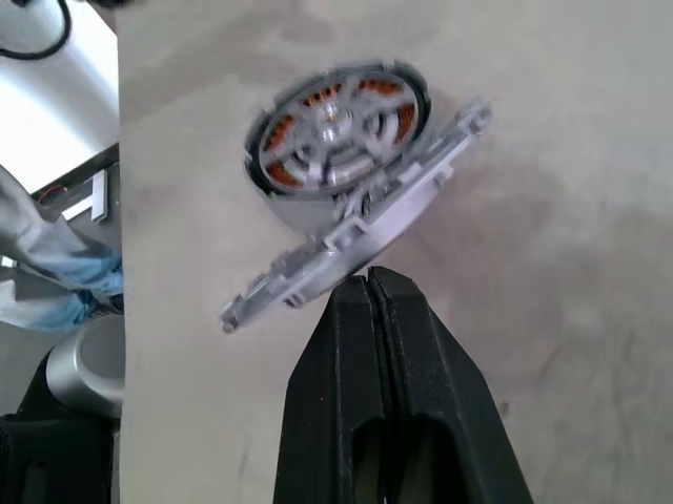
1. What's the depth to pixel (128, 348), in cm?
19.1
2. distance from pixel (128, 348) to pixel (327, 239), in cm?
14.1
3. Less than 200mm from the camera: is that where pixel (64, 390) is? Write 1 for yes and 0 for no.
0
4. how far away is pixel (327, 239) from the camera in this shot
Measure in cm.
9.5
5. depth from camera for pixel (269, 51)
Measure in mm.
272
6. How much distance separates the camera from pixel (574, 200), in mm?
153
